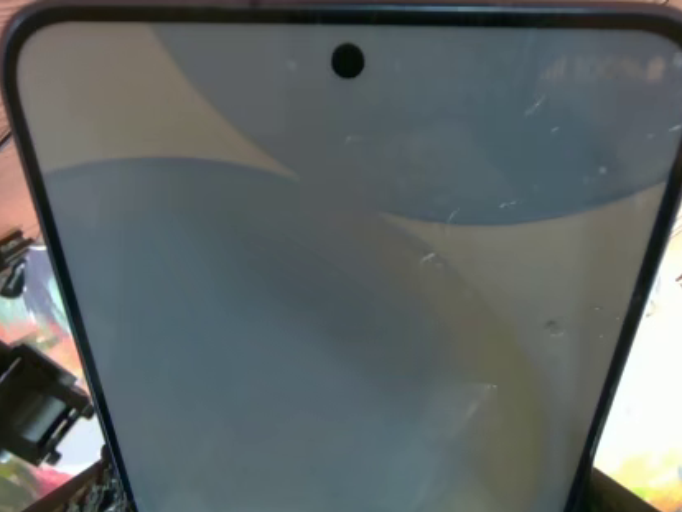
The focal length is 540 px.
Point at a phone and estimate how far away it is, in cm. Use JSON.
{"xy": [358, 188], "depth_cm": 6.4}
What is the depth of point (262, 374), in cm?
7.7
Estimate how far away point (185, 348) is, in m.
0.076
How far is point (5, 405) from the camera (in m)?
0.430
